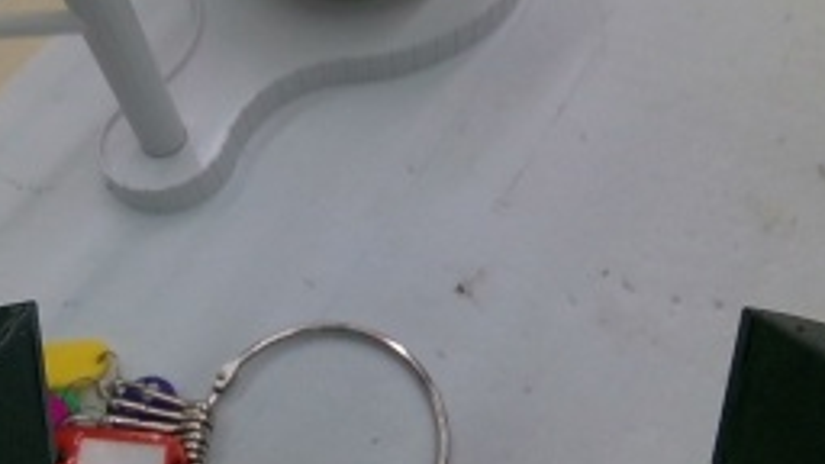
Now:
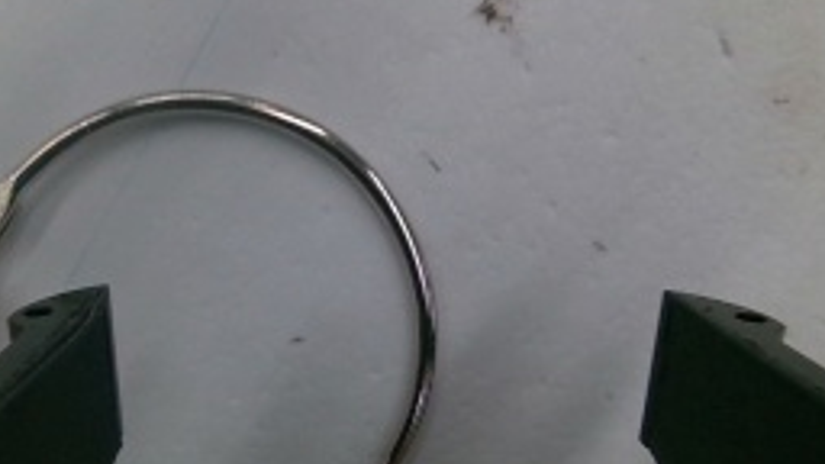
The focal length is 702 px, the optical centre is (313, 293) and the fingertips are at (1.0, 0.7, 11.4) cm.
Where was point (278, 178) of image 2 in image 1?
[365, 363]
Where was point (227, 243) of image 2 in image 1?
[340, 393]
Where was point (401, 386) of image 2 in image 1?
out of view
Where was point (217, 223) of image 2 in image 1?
[335, 384]
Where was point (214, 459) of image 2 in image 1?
out of view
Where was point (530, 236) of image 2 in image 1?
[491, 386]
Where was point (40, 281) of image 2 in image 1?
[244, 412]
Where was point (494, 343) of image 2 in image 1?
[479, 439]
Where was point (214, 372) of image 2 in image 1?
[330, 459]
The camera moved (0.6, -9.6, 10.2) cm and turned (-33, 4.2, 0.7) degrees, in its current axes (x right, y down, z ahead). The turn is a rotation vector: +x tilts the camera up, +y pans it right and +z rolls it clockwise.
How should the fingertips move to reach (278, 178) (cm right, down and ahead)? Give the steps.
Same point in image 1: (365, 363)
Lens distortion: small
Without the rotation = (365, 363) rotated by (33, -4.2, -0.7) degrees = (313, -70)
Disparity in y = -70 - 178 = -248 px
Pixels from centre = -70 - 293 = -363 px
Depth = (focal length * move down - pixels from centre * move ahead) / disparity = (702 * (-9.6) - (-363) * 10.2) / (-248) = (-6739.2 - (-3702.6)) / (-248) = -3036.6 / (-248) = 12.2 cm
Right of the camera = (x - centre x) * depth / focal length = (278 - 313) * 12.2 / 702 = -0.6 cm
Down from the camera = (y - centre y) * depth / focal length = (178 - 293) * 12.2 / 702 = -2.0 cm
Offset = (right, down, depth) - fingertips = (-0.6, -2.0, 12.2) - (1.0, 0.7, 11.4) = (-1.6, -2.7, 0.8) cm
Between the fingers? no
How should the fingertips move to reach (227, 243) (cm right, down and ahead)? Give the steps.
Same point in image 1: (340, 393)
Lens distortion: small
Without the rotation = (340, 393) rotated by (33, -4.2, -0.7) degrees = (286, -33)
Disparity in y = -33 - 243 = -276 px
Pixels from centre = -33 - 293 = -326 px
Depth = (focal length * move down - pixels from centre * move ahead) / disparity = (702 * (-9.6) - (-326) * 10.2) / (-276) = (-6739.2 - (-3325.2)) / (-276) = -3414 / (-276) = 12.4 cm
Right of the camera = (x - centre x) * depth / focal length = (227 - 313) * 12.4 / 702 = -1.5 cm
Down from the camera = (y - centre y) * depth / focal length = (243 - 293) * 12.4 / 702 = -0.9 cm
Offset = (right, down, depth) - fingertips = (-1.5, -0.9, 12.4) - (1.0, 0.7, 11.4) = (-2.5, -1.6, 1.0) cm
Between the fingers? maybe
